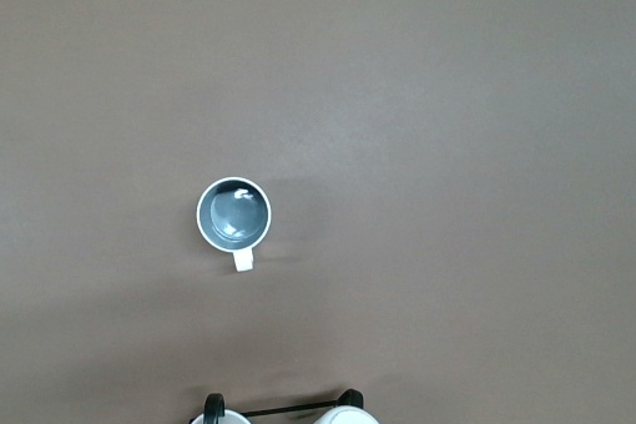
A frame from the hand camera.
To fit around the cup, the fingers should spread 87 mm.
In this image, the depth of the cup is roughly 590 mm.
